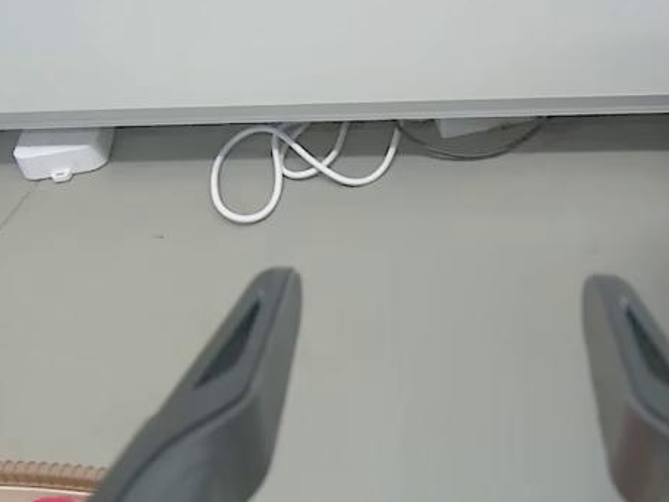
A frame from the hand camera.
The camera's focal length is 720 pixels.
How far do you reckon point (510, 240) is from point (315, 395) (cm)?
About 23.1 centimetres.
Which is at less depth: point (619, 167) or point (315, 395)?
Point (315, 395).
Which has the larger distance to the camera, point (511, 392) or point (510, 240)?
Point (510, 240).
Who's farther from the camera here, point (133, 95) or point (655, 6)?
Point (133, 95).
What's the z-distance of point (378, 450) from the camera (cm)?
About 52.0 centimetres.
